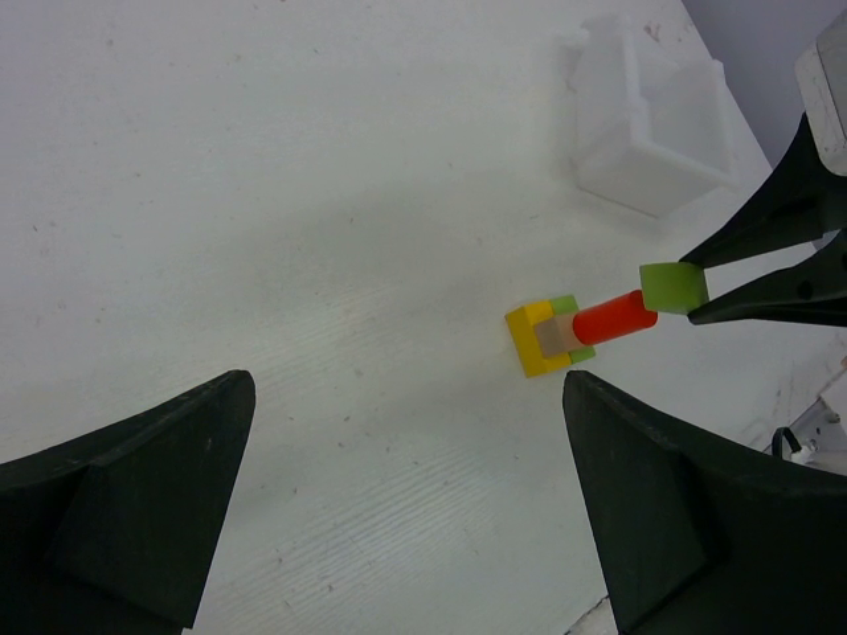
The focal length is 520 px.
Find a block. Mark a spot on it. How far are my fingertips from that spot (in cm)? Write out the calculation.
Where the fingertips would meet: at (403, 407), depth: about 14.8 cm
Block: at (675, 287), depth: about 27.0 cm
Ahead = object depth - fingertip depth = 27.0 - 14.8 = 12.2 cm
Right of the fingertips: about 13.7 cm
Down from the fingertips: about -4.2 cm
Straight-line distance = sqrt(ahead^2 + right^2 + down^2) = sqrt(12.2^2 + 13.7^2 + (-4.2)^2) = 18.8 cm
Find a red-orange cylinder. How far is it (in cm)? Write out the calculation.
Location: (622, 316)
Opposite edges: (608, 302), (620, 337)
Apparent size = sqrt((620 - 608)^2 + (337 - 302)^2) = 37 px
Real size: about 2.3 cm
Depth = focal length * real size / apparent size = 520 * 2.3 / 37 = 32.3 cm
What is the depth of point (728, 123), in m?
0.455
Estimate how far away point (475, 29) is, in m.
0.460
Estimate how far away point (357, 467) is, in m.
0.305
